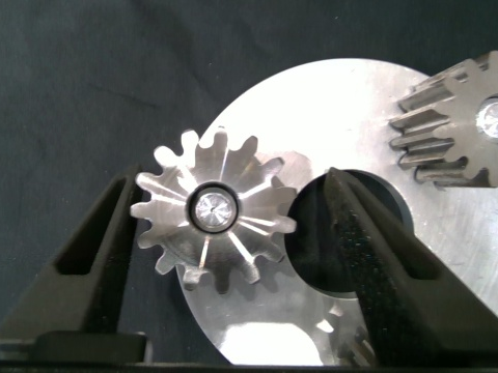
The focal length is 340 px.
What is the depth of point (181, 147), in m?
0.14
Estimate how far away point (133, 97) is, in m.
0.14
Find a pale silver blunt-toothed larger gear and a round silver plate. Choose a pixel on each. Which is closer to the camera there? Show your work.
Pale silver blunt-toothed larger gear: pixel (219, 193), depth: about 10.0 cm
Round silver plate: pixel (315, 112), depth: about 12.7 cm
Compare the depths: 10.0 < 12.7
Closer: pale silver blunt-toothed larger gear
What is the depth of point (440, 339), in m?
0.06
